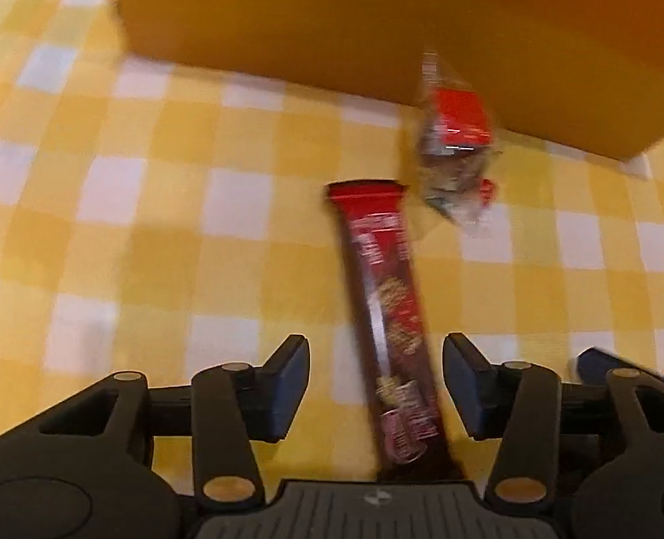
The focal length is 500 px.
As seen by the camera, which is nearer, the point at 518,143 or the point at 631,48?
the point at 631,48

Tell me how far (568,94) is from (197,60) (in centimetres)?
18.2

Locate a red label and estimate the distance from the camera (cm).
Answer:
(462, 114), 18.9 cm

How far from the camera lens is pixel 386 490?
6.4 cm

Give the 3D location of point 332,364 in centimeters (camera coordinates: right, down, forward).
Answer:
(0.0, 3.8, 19.5)

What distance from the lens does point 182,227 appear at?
0.657ft

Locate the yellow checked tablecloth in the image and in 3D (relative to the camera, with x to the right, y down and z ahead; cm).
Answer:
(75,210), at (-11.2, -2.3, 19.3)

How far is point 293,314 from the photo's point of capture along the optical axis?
198 mm

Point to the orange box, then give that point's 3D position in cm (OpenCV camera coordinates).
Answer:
(408, 2), at (2.8, -10.4, 17.3)

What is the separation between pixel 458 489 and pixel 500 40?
18.5 centimetres

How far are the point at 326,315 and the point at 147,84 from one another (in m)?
0.139

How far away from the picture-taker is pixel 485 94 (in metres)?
0.220

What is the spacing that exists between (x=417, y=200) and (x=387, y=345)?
0.074 meters

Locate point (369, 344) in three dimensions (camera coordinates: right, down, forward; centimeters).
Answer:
(1.4, 2.9, 19.0)

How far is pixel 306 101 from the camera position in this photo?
0.749 feet

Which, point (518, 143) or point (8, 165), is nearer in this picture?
point (8, 165)

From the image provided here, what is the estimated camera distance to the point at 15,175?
19.1 cm

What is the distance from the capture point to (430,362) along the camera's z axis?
18.5cm

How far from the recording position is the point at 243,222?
206 millimetres
